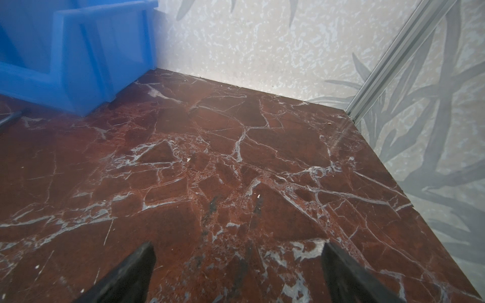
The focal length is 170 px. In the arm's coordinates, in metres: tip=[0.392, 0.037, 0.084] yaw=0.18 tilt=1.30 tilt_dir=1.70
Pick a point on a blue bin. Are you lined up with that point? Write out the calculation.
Blue bin: pixel (78, 47)
Spot straight below the gripper: (218, 284)
Gap right in the image ~ -0.184 m
Gap up in the image ~ 0.185 m
Image right, in the arm's axes = (cos(yaw), sin(yaw)) = (cos(0.18), sin(0.18)) = (0.984, 0.179)
Image up, in the arm's axes = (-sin(yaw), cos(yaw)) = (-0.179, 0.984)
Move = gap right * image right + gap up * image up = -0.184 * (0.984, 0.179) + 0.185 * (-0.179, 0.984) = (-0.214, 0.149) m
New position = tip + move = (0.392, 0.037) + (-0.214, 0.149) = (0.178, 0.186) m
Distance to move = sqrt((-0.214)**2 + 0.149**2) = 0.261 m
Lined up (within 0.02 m)? 0.261 >= 0.02, so no
